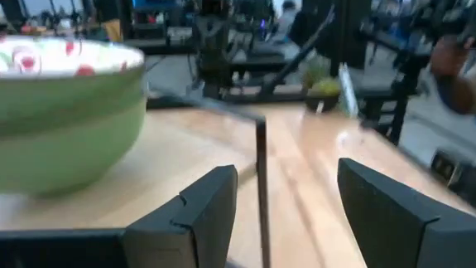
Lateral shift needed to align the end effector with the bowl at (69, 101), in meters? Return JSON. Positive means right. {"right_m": -0.097}
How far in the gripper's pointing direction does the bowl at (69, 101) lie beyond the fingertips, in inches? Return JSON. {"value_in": 0.8}
